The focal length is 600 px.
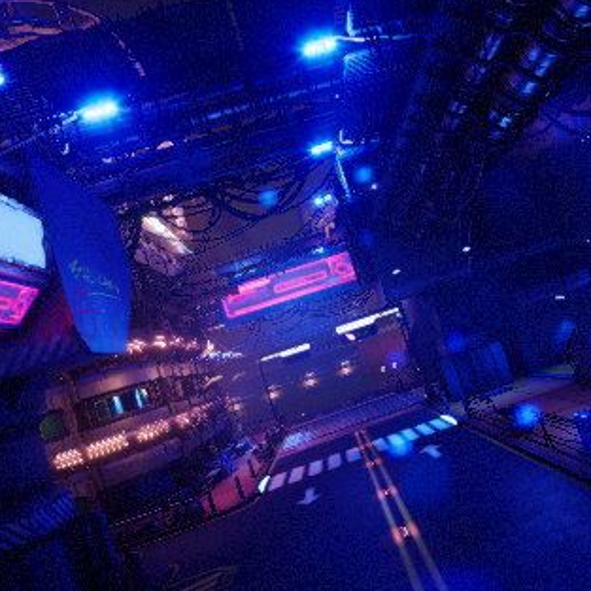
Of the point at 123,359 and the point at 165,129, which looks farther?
the point at 123,359

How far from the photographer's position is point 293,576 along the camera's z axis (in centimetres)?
1651

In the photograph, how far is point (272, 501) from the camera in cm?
2743

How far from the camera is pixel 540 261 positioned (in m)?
37.4

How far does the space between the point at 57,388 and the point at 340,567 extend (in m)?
22.6

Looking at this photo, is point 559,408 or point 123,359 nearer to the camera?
point 559,408

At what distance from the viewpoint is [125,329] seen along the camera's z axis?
22.0m

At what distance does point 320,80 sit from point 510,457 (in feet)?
59.4

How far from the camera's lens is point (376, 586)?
1375cm

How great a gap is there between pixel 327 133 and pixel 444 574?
64.1ft

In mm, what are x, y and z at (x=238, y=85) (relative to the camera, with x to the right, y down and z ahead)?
(-2336, -9317, 27390)

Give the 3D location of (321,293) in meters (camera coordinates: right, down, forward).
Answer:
(2.85, -0.19, 58.10)

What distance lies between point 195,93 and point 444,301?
773 inches

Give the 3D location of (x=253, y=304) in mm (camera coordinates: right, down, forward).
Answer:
(-3534, 878, 58055)

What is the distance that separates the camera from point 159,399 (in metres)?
35.9

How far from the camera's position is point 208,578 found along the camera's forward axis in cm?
1926

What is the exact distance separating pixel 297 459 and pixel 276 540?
54.3 feet

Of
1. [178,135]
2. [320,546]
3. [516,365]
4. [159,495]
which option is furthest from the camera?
[516,365]

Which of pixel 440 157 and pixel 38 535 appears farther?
pixel 440 157

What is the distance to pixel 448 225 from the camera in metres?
37.5

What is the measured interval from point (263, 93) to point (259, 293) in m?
31.8

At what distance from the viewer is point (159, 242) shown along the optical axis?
44936mm

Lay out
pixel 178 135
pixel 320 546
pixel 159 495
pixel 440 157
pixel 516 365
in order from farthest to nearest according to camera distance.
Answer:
pixel 516 365, pixel 159 495, pixel 178 135, pixel 440 157, pixel 320 546
